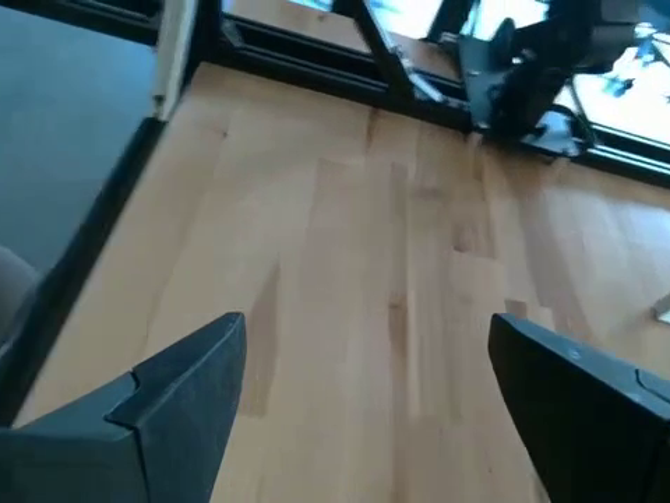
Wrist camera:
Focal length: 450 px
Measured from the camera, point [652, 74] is 120.1 inches away.
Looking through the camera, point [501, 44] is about 23.8 inches away.
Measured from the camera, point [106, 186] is 14.0 inches away.
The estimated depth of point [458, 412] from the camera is 12.4 inches.
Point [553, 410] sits 3.2 inches from the camera.
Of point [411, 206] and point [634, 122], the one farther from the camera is point [634, 122].
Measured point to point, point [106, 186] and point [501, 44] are 20.7 inches apart.
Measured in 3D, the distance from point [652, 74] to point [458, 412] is 144.5 inches.
